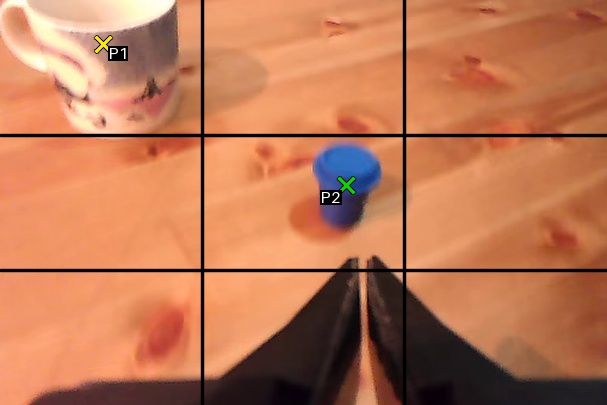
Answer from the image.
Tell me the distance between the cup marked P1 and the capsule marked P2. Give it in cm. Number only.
15.2

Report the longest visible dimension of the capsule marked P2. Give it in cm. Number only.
4.9

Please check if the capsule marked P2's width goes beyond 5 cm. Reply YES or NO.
NO

